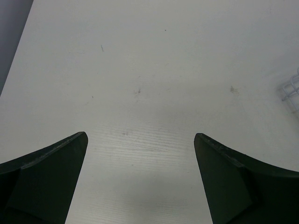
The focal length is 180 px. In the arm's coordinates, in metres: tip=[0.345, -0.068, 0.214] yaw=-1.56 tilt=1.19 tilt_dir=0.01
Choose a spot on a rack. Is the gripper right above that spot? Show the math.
Rack: at (292, 90)
Where the gripper would land: (143, 156)
Offset right in the image ≈ 0.298 m
Offset up in the image ≈ 0.129 m
Image right, in the arm's axes = (cos(yaw), sin(yaw)) = (cos(-1.56), sin(-1.56)) = (0.011, -1.000)
Image up, in the arm's axes = (-sin(yaw), cos(yaw)) = (1.000, 0.011)
Move = offset right · image right + offset up · image up = 0.298 · (0.011, -1.000) + 0.129 · (1.000, 0.011) = (0.132, -0.297) m
Target = tip + move = (0.345, -0.068) + (0.132, -0.297) = (0.477, -0.365) m
Distance to move = √(0.132² + (-0.297)²) = 0.325 m
Lined up (within 0.02 m)? 0.325 ≥ 0.02, so no
